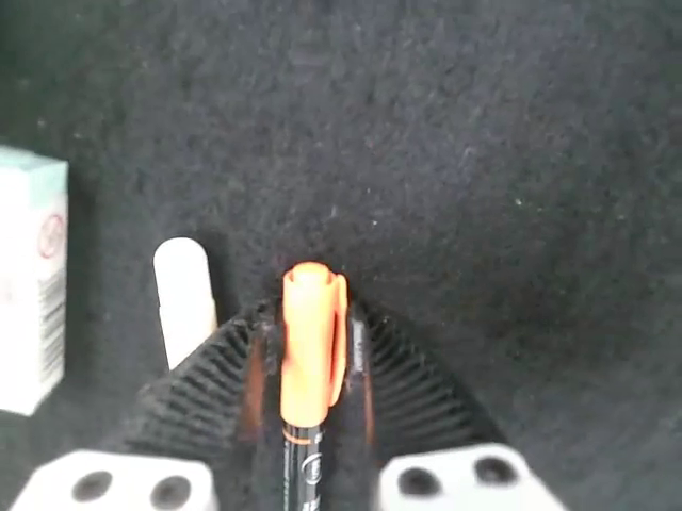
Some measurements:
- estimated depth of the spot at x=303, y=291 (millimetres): 118
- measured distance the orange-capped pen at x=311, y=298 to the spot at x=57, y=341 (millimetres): 70
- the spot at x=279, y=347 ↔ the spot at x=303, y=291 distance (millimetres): 15
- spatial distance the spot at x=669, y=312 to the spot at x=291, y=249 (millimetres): 96
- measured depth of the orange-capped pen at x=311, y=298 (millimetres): 118
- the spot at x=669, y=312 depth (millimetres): 121
